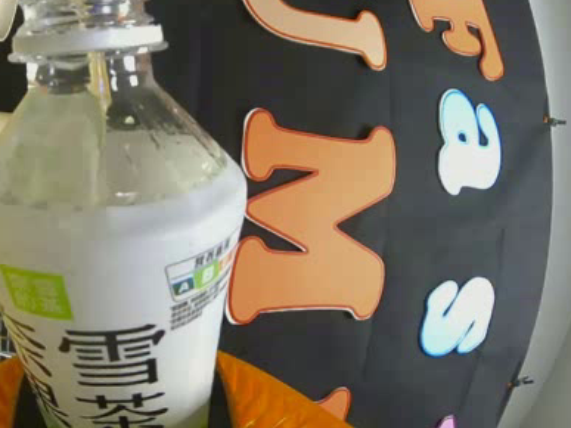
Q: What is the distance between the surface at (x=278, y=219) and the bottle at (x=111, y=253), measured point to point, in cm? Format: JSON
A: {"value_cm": 64.8}
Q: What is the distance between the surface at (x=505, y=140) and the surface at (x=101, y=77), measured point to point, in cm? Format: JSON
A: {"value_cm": 116.2}
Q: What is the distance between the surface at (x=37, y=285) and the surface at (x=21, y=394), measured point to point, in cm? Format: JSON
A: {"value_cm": 6.0}
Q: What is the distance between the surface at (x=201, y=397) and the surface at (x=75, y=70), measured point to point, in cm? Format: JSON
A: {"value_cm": 9.2}
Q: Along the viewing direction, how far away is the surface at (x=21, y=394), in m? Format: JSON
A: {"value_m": 0.107}
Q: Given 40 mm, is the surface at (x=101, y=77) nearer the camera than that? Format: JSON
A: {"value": false}
